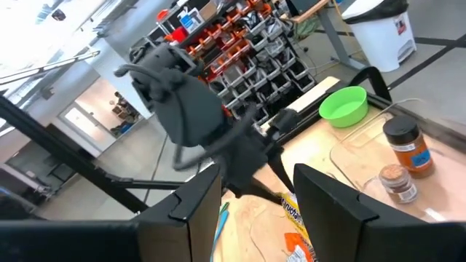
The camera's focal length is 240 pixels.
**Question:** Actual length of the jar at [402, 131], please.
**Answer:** about 11.4cm

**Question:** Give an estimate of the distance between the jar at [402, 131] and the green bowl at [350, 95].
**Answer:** about 28.4cm

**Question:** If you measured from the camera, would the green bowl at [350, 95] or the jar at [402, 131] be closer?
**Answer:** the jar

